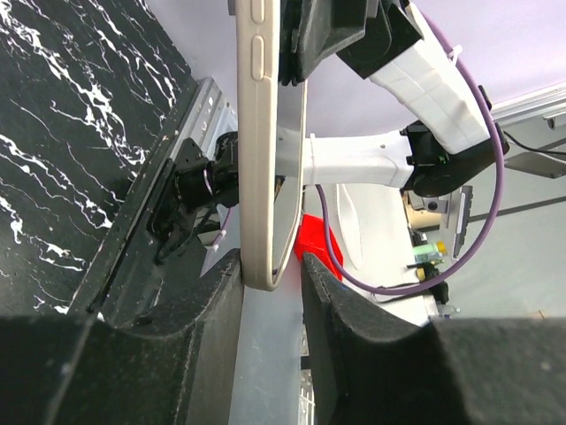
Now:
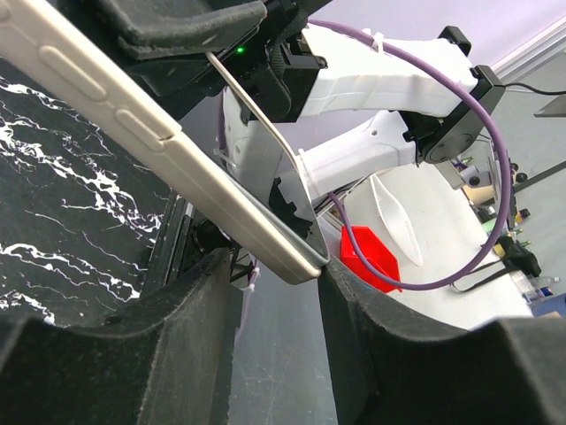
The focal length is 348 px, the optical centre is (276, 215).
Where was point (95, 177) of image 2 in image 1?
[89, 89]
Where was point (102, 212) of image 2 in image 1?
[90, 128]
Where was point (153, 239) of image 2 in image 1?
[135, 173]
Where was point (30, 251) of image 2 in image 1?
[8, 145]
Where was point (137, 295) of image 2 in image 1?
[109, 225]
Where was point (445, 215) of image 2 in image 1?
[384, 230]
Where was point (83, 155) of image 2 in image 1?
[82, 61]
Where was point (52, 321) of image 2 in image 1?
[19, 228]
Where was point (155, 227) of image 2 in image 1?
[139, 161]
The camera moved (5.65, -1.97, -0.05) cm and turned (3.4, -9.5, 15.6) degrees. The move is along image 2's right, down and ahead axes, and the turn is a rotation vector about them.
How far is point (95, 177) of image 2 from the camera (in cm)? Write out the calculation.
Same point in image 1: (89, 89)
Lens distortion: small
Without the rotation = (89, 89) rotated by (-3.4, 9.5, -15.6) degrees = (138, 162)
Shift in x = 138 - 95 = 43 px
Pixels from centre = 138 - 276 = -138 px
Depth = (focal length * move right - pixels from centre * move ahead) / shift = (348 * 5.65 - (-138) * (-0.05)) / 43 = (1966.2 - 6.9) / 43 = 1959.3 / 43 = 45.6 cm
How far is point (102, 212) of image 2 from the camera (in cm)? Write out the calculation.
Same point in image 1: (90, 128)
Lens distortion: small
Without the rotation = (90, 128) rotated by (-3.4, 9.5, -15.6) degrees = (147, 196)
Shift in x = 147 - 102 = 45 px
Pixels from centre = 147 - 276 = -129 px
Depth = (focal length * move right - pixels from centre * move ahead) / shift = (348 * 5.65 - (-129) * (-0.05)) / 45 = (1966.2 - 6.45) / 45 = 1959.75 / 45 = 43.5 cm
